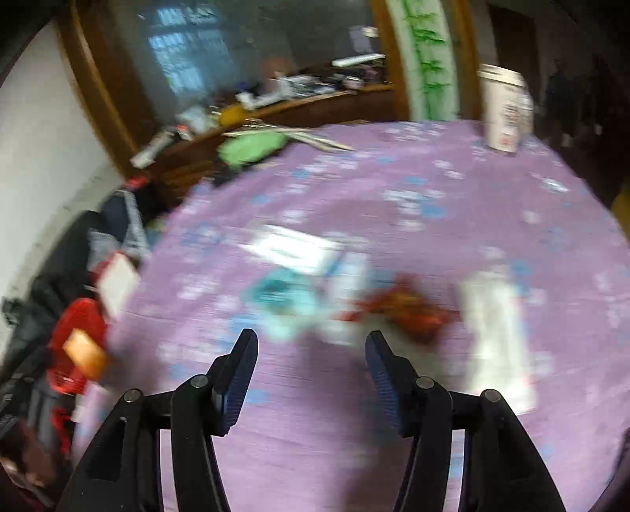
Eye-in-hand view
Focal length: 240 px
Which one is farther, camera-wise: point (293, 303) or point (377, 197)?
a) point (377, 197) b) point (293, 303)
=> a) point (377, 197)
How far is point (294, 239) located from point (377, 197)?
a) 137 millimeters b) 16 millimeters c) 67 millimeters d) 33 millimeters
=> a) 137 millimeters
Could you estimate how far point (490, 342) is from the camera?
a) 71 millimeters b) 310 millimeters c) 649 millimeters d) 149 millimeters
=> d) 149 millimeters
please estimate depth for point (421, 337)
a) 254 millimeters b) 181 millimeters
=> b) 181 millimeters
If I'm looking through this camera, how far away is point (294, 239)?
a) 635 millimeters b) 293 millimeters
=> b) 293 millimeters
